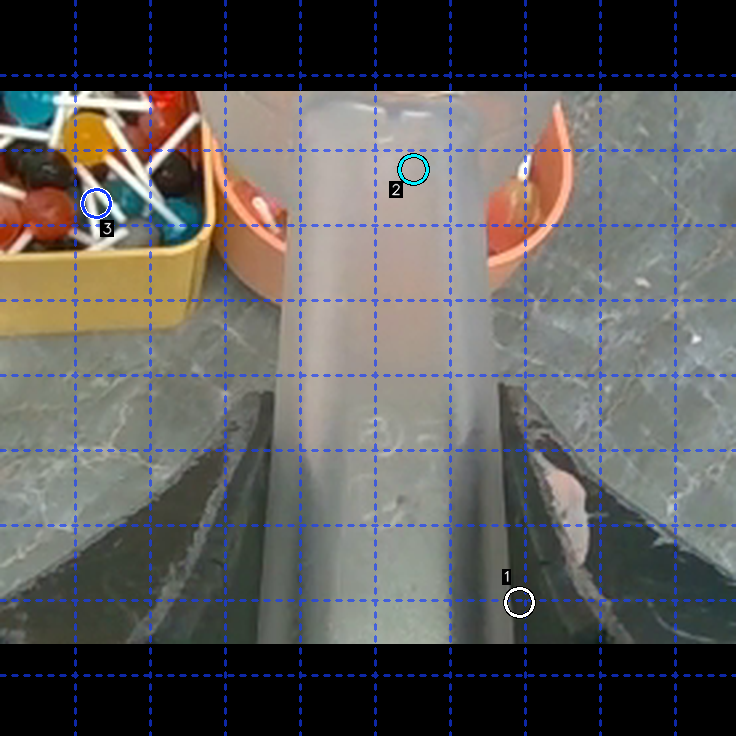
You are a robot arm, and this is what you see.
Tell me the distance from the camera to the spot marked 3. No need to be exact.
0.32 m
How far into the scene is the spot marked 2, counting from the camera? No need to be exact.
0.14 m
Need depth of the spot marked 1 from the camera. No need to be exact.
0.10 m
